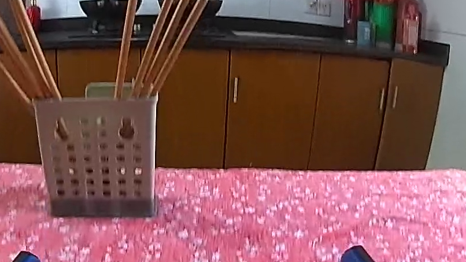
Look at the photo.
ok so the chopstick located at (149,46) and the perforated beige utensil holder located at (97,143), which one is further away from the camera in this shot the perforated beige utensil holder
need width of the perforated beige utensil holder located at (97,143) ~12 centimetres
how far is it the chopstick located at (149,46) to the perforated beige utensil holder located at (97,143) ~12 centimetres
